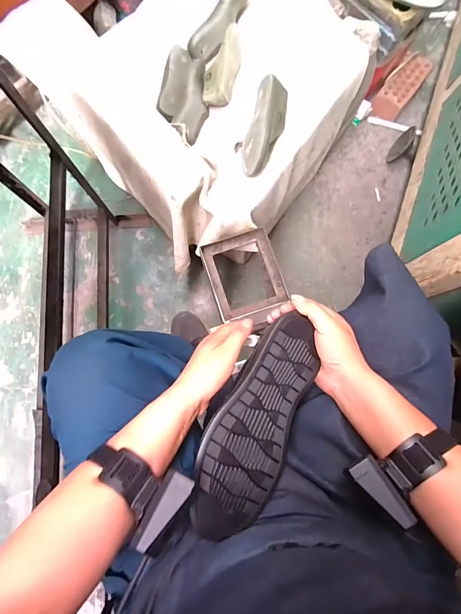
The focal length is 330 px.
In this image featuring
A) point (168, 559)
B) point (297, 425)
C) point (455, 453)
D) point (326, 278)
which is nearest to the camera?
point (455, 453)

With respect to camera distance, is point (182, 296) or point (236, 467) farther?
point (182, 296)

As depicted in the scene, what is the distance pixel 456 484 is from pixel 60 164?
960 millimetres

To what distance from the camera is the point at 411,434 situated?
1.104 ft

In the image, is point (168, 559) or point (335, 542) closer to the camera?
point (335, 542)

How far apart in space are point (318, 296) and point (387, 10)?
868 millimetres

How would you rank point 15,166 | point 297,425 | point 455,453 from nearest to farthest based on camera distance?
point 455,453
point 297,425
point 15,166

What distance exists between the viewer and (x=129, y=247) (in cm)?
119.3

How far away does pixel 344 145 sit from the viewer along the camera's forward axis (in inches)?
50.35

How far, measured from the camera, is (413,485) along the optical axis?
325 millimetres

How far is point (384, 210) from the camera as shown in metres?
1.207

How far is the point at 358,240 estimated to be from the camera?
1.195m

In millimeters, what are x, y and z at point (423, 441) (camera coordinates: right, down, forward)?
(192, 134, 328)

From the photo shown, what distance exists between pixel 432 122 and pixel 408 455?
3.855 ft

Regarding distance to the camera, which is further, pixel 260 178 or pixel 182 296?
pixel 182 296

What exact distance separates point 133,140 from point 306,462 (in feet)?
2.856

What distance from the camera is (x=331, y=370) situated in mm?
394

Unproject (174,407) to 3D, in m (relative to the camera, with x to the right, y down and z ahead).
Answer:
(-0.061, 0.110, 0.360)

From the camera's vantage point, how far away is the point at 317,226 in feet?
3.952

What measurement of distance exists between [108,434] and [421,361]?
358 millimetres

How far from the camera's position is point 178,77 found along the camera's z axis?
0.987 metres

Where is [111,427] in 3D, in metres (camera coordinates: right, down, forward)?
(-0.128, 0.131, 0.356)

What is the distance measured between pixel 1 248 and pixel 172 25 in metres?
1.100
